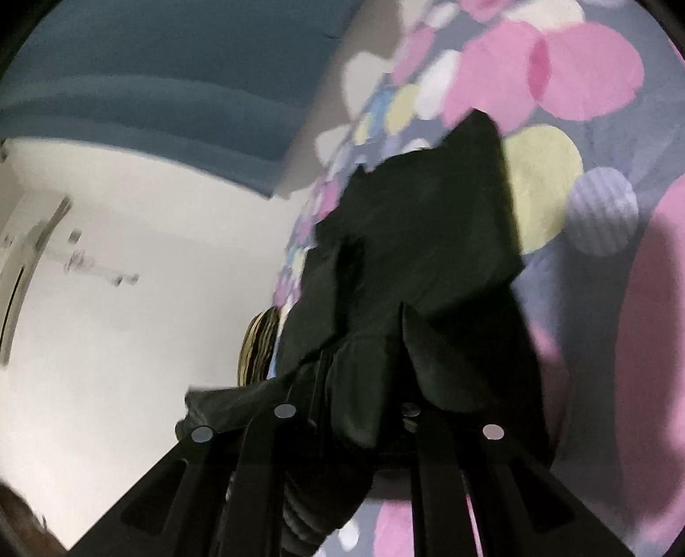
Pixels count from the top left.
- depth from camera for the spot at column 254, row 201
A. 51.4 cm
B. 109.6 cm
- B
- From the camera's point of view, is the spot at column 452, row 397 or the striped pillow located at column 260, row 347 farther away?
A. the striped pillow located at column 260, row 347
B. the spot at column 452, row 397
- A
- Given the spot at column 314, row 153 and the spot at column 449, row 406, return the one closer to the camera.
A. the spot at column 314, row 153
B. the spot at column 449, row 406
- B
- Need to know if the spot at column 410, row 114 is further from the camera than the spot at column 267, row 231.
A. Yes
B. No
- B
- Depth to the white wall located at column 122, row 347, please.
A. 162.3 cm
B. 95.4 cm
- B
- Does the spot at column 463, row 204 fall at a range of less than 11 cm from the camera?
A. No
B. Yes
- A
